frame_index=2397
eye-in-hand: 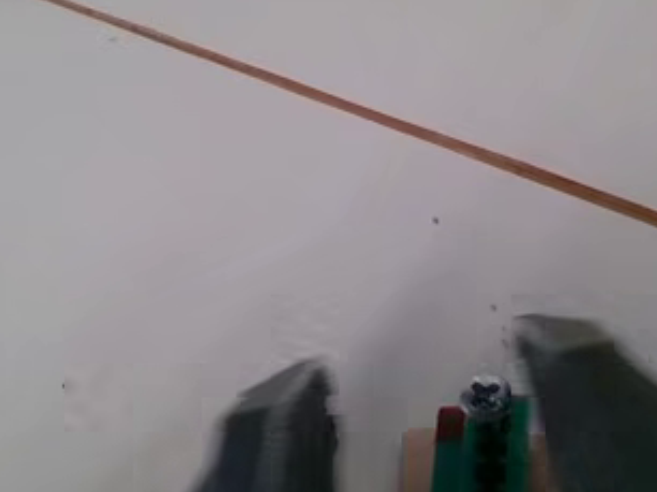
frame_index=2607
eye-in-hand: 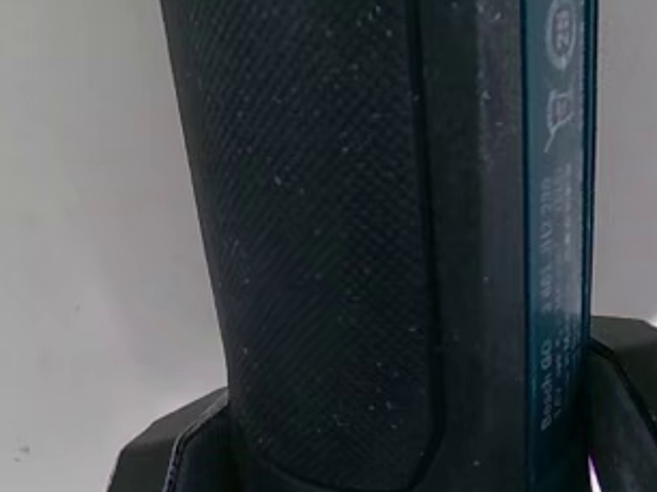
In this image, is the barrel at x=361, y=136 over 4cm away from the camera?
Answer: yes
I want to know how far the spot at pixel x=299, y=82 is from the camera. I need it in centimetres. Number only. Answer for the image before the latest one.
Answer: 17.3
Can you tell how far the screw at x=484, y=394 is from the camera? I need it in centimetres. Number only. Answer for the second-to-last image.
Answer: 10.8
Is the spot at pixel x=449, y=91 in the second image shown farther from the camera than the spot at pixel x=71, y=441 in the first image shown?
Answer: no
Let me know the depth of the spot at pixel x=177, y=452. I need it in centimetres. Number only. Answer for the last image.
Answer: 7.5
